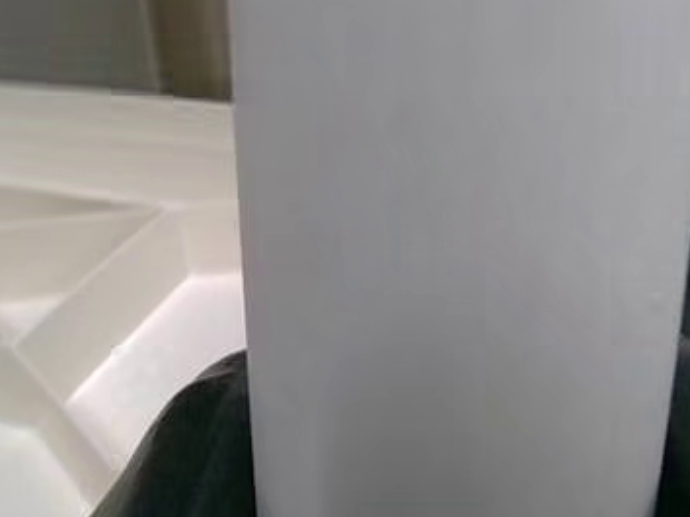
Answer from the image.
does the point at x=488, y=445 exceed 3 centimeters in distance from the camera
Yes.

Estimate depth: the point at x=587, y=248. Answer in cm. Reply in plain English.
The point at x=587, y=248 is at a depth of 5.4 centimeters.

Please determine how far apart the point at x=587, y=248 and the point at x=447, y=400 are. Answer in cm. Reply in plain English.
The Euclidean distance from the point at x=587, y=248 to the point at x=447, y=400 measures 1.4 centimeters.

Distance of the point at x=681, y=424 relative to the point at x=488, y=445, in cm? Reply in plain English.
Going straight from the point at x=488, y=445 to the point at x=681, y=424 covers 1.8 centimeters.

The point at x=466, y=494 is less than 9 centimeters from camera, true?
Yes.

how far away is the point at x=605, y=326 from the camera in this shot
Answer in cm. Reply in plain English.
The point at x=605, y=326 has a depth from the camera of 5.5 centimeters.

